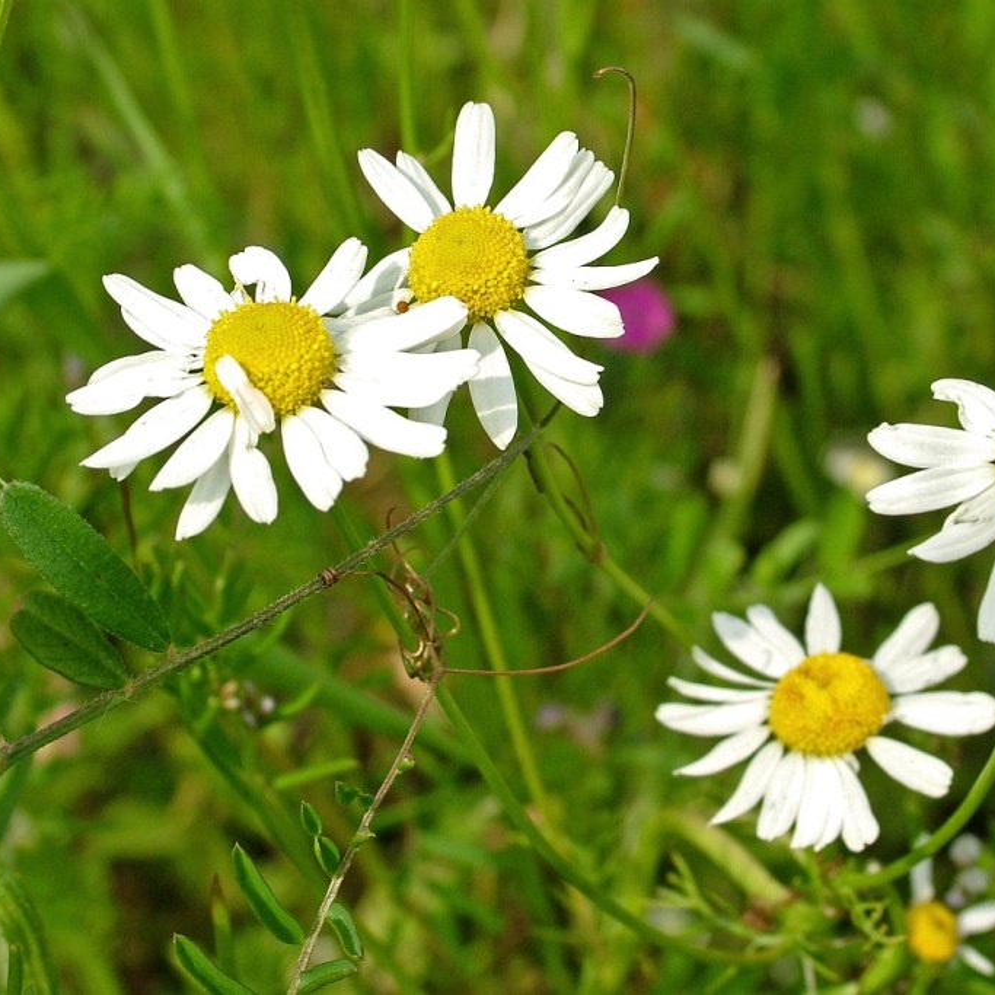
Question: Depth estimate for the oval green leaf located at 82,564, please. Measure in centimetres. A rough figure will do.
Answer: about 15 centimetres

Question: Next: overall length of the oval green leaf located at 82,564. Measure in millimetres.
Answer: about 16 millimetres

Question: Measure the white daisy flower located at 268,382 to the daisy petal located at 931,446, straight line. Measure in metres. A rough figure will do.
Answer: about 0.05 metres

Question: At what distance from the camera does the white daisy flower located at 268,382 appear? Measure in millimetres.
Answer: about 153 millimetres

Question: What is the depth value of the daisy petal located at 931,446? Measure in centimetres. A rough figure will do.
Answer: about 16 centimetres

